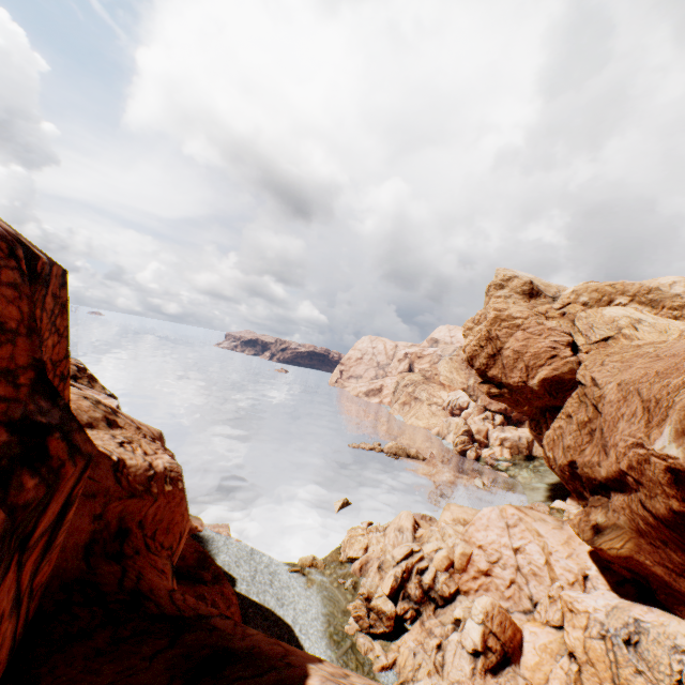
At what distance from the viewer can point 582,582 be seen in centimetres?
2405

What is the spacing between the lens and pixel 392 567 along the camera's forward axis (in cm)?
3006

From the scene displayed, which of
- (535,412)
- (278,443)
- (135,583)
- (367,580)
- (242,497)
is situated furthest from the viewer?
(278,443)

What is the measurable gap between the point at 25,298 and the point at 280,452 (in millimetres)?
60789

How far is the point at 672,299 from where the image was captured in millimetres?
50125

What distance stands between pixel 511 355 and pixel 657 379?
3662cm

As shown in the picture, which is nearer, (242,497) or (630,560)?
(630,560)

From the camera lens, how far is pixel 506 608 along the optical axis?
1061 inches

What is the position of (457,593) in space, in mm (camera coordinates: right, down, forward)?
(9648, 21045, 28719)

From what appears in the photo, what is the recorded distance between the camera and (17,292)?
5.58 meters

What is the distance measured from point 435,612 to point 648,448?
2146 centimetres

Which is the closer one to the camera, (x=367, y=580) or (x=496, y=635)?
(x=496, y=635)

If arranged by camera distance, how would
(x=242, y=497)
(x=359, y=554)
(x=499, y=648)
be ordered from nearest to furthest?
(x=499, y=648) → (x=359, y=554) → (x=242, y=497)

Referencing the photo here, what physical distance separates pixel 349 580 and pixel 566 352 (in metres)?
41.6

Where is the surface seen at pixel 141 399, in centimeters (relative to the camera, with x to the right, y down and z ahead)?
(-4570, 1304, 7800)

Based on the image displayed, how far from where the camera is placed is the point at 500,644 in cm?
2273

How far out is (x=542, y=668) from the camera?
72.7ft

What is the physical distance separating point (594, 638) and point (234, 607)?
73.4 feet

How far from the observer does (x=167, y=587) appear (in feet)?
33.9

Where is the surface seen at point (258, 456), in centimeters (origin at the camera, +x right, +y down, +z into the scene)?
(-1434, 1946, 5847)

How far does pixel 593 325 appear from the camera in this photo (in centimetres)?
5109

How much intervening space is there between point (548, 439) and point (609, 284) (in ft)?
137

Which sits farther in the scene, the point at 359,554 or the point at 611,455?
the point at 359,554
